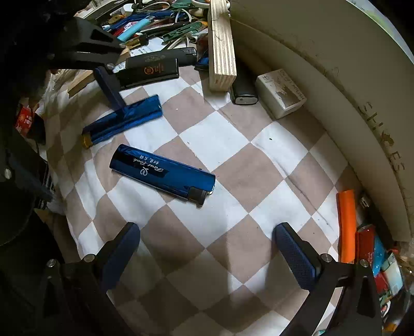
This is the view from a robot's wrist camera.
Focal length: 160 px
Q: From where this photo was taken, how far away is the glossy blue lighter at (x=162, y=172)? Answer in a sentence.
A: The range from the camera to the glossy blue lighter at (x=162, y=172) is 11.5 centimeters.
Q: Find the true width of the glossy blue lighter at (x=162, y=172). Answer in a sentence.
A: Width-wise, the glossy blue lighter at (x=162, y=172) comes in at 2.4 centimeters.
